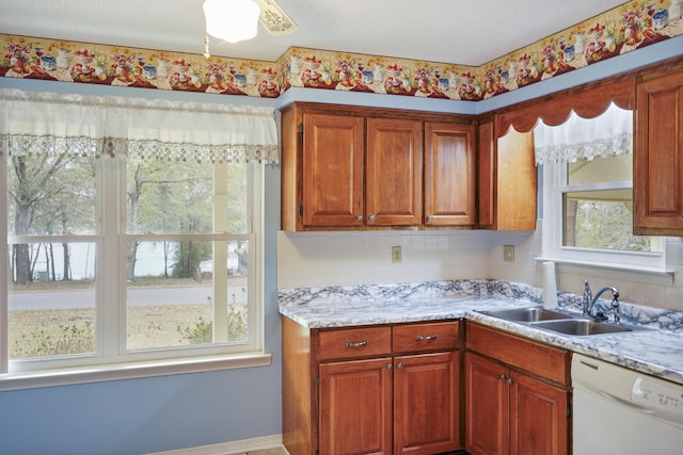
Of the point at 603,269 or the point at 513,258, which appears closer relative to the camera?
the point at 603,269

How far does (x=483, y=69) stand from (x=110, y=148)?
2.33 m

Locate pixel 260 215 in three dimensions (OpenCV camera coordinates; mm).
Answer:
(-506, -74, 3406)

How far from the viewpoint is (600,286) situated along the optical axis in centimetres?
300

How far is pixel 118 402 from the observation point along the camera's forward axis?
10.1 feet

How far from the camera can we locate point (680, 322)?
2.54m

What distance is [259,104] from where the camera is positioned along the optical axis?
132 inches

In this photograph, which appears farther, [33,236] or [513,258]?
[513,258]

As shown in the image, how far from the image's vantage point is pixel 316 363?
286 centimetres

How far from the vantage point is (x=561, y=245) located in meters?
3.36

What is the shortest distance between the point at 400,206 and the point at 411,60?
914mm

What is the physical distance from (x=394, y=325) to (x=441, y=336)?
1.01 ft

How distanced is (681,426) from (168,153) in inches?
108

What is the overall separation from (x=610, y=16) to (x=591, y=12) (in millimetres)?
89

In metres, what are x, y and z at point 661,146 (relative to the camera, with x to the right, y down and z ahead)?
(1.36, -0.35, 2.32)

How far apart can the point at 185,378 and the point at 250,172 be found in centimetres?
131

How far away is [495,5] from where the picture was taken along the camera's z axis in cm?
249

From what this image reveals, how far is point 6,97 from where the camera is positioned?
2.85 m

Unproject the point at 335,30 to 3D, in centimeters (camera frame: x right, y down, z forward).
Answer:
(-3, -102, 280)

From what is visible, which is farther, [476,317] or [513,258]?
[513,258]

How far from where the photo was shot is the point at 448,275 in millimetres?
3771
